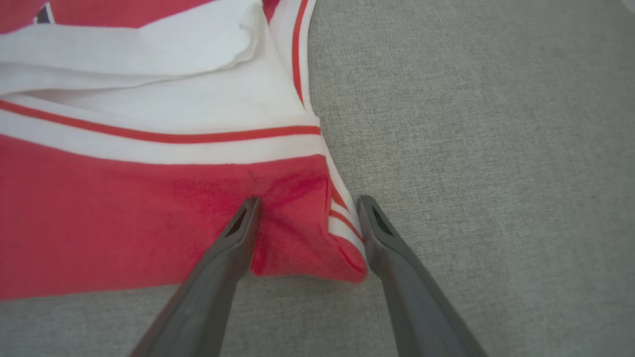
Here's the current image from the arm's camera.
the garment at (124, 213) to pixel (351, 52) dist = 13.5 centimetres
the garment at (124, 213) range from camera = 10.3 centimetres
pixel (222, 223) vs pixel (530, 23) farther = pixel (530, 23)
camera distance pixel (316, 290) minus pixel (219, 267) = 2.7 centimetres
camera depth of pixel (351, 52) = 12.8 centimetres
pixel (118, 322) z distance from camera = 9.6 centimetres
